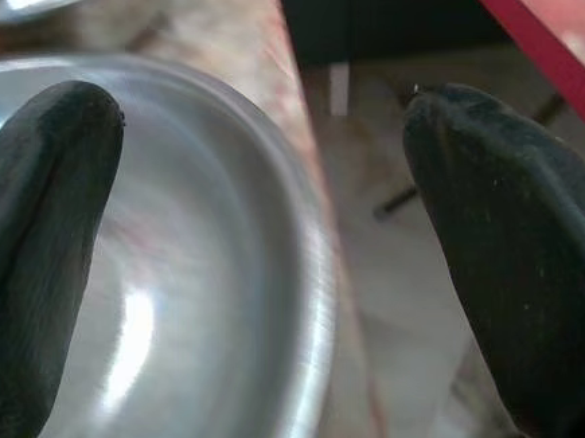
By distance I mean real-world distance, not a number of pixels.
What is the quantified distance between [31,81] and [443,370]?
2.727ft

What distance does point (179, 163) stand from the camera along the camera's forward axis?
0.17 m

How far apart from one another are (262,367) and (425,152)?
6.0 centimetres

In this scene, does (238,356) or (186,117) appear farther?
(186,117)

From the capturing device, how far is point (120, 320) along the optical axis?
148 mm

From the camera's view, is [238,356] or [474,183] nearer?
[474,183]

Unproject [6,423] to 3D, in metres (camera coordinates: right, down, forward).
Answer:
(-0.032, 0.023, 0.061)

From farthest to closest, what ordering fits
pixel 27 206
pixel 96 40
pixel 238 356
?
1. pixel 96 40
2. pixel 238 356
3. pixel 27 206

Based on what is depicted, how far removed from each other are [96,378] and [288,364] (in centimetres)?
5.7

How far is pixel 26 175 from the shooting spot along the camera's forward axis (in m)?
0.06

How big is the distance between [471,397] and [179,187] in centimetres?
80.9

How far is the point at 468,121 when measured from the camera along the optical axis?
7.9 cm

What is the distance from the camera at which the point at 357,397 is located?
0.435ft

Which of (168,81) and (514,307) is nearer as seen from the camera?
(514,307)

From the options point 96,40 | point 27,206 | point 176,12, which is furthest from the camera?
point 176,12

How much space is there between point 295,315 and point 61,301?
0.184ft

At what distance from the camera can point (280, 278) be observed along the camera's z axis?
127mm

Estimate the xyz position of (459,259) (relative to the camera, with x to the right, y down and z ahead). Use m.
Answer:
(0.025, 0.006, 0.086)

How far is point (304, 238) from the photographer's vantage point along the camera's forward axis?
0.13 m

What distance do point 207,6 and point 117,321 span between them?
18.1 cm

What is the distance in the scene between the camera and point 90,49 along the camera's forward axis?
0.717ft

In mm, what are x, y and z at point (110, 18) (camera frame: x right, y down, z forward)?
(-74, -82, 209)

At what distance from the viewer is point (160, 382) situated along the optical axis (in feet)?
0.45
